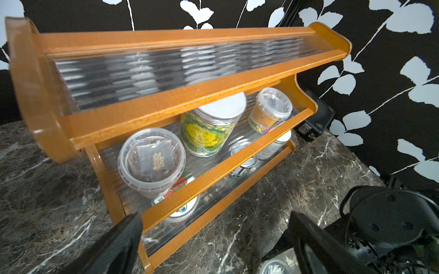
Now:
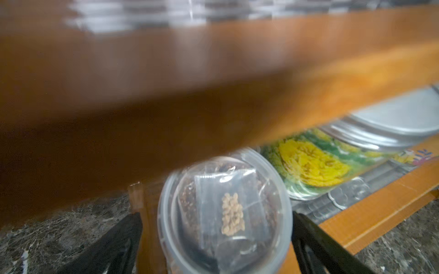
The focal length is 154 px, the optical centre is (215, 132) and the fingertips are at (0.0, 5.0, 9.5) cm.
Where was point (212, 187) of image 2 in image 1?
[147, 151]
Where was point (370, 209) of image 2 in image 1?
[239, 156]
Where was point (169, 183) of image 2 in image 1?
[122, 152]
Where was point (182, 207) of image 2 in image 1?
[131, 163]
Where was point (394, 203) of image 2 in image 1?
[251, 152]
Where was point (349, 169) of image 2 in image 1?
[215, 135]
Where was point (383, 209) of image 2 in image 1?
[245, 155]
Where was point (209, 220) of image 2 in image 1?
[146, 166]
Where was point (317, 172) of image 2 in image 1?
[204, 138]
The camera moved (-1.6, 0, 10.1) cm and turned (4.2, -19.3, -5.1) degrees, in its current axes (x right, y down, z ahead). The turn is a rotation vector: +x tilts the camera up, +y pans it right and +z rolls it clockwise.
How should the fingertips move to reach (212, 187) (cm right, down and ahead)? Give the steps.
Match in image 1: (147, 151)
Lens distortion: small
Without the rotation = (147, 151) rotated by (-4.2, 19.3, 5.1) degrees = (201, 157)
Shift in y = 157 − 187 = -30 px
Pixels from centre = 157 − 132 = 25 px
Depth = (focal length × move down − pixels from centre × move ahead) / shift = (154 × 0 − 25 × 10.1) / (-30) = (0 − 252.5) / (-30) = -252.5 / (-30) = 8.4 cm
Right of the camera ≈ -0.2 cm
Down from the camera ≈ 2.8 cm
From the fingertips = (right, down, depth) − fingertips = (-0.2, 2.8, 8.4) − (0.0, 5.0, 9.5) = (-0.2, -2.2, -1.1) cm
Would closing now pinch that exact spot? no
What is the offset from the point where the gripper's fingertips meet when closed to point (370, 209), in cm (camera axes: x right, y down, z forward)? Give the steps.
Match in image 1: (239, 156)
Lens distortion: small
Without the rotation = (239, 156) rotated by (-4.2, 19.3, 5.1) degrees = (295, 176)
Shift in x = 295 − 370 = -75 px
Pixels from centre = 295 − 215 = 80 px
Depth = (focal length × move right − pixels from centre × move ahead) / shift = (154 × (-1.6) − 80 × 10.1) / (-75) = (-246.4 − 808) / (-75) = -1054.4 / (-75) = 14.1 cm
Right of the camera ≈ 14.2 cm
Down from the camera ≈ 6.5 cm
From the fingertips = (right, down, depth) − fingertips = (14.2, 6.5, 14.1) − (0.0, 5.0, 9.5) = (14.2, 1.5, 4.6) cm
Would closing now pinch that exact spot? no
